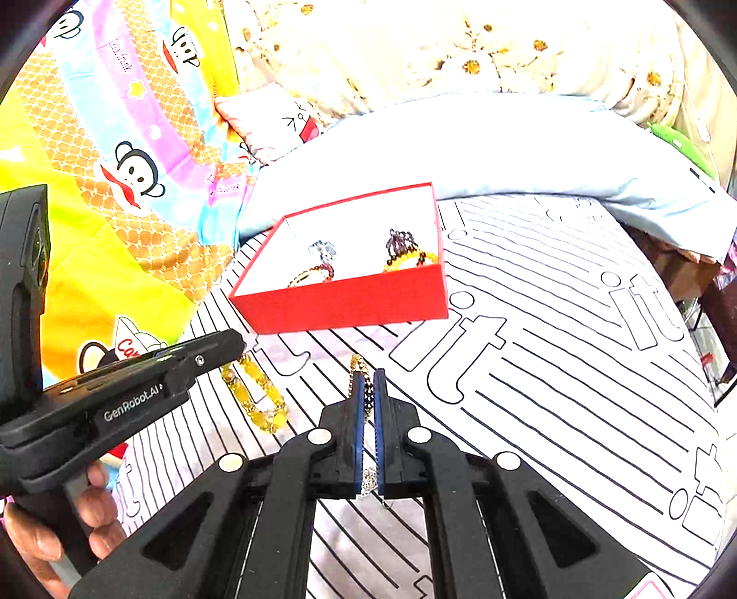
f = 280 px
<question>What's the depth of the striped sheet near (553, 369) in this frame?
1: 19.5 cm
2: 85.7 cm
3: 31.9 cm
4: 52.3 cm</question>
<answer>1</answer>
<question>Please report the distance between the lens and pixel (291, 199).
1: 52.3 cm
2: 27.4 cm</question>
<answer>1</answer>
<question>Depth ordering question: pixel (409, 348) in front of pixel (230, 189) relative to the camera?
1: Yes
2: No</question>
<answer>1</answer>
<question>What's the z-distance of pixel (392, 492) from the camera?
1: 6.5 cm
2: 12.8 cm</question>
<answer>1</answer>
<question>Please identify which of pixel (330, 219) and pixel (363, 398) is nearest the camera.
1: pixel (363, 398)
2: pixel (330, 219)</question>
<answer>1</answer>
